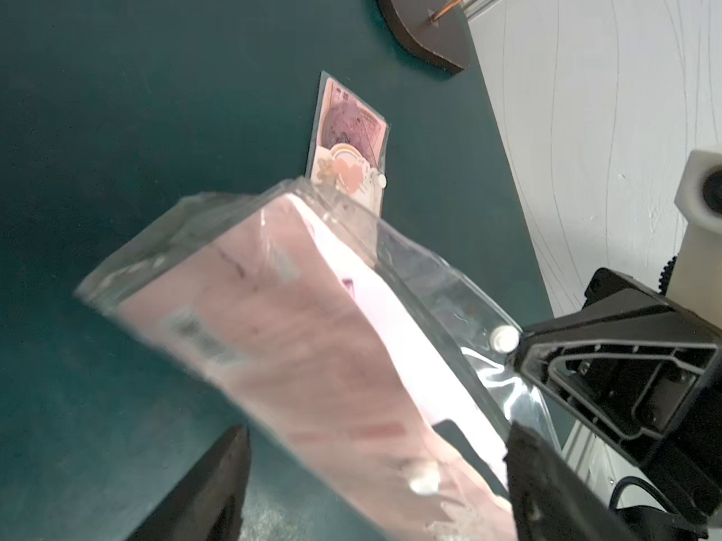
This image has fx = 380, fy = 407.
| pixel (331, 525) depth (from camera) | 10.3 inches. |
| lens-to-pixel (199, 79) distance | 9.8 inches. |
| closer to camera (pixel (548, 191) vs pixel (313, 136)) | Pixel (313, 136). |
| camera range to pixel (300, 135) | 12.0 inches. |
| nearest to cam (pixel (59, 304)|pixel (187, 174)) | Pixel (59, 304). |
